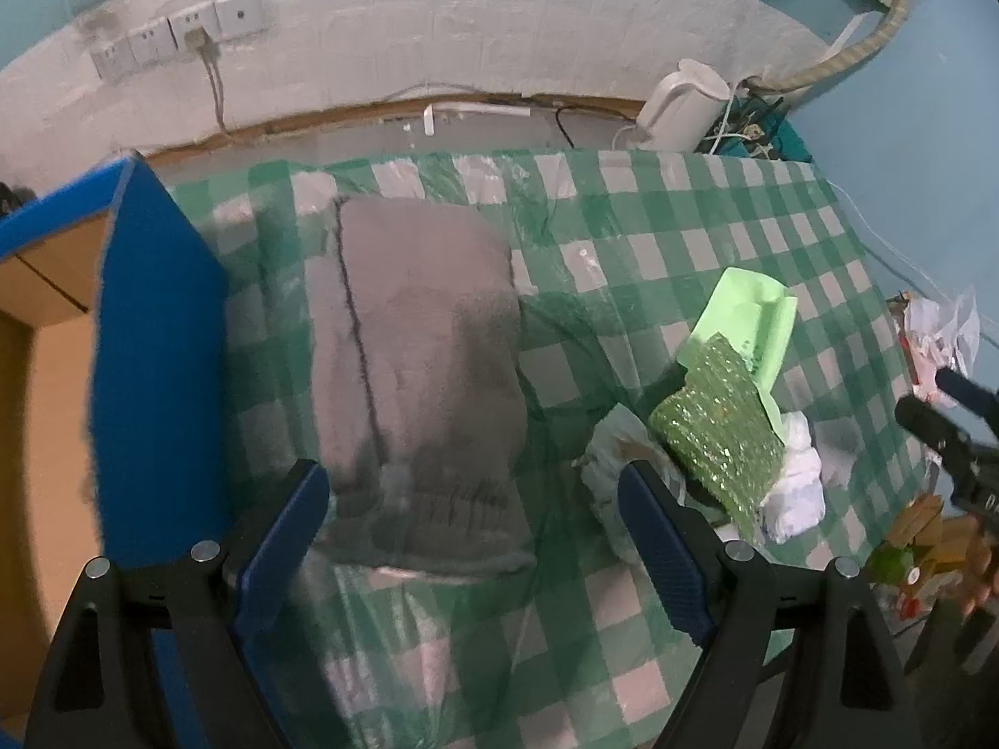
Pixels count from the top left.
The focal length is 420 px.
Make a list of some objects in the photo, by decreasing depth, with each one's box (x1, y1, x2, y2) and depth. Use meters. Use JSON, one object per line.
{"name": "white plastic pitcher", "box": [636, 59, 730, 151], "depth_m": 0.628}
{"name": "light green plastic dustpan", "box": [677, 267, 797, 440], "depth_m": 0.271}
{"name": "green sponge cloth", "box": [649, 335, 784, 540], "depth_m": 0.193}
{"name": "white cloth", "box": [761, 412, 826, 544], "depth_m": 0.191}
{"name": "gray towel", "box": [307, 198, 533, 574], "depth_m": 0.168}

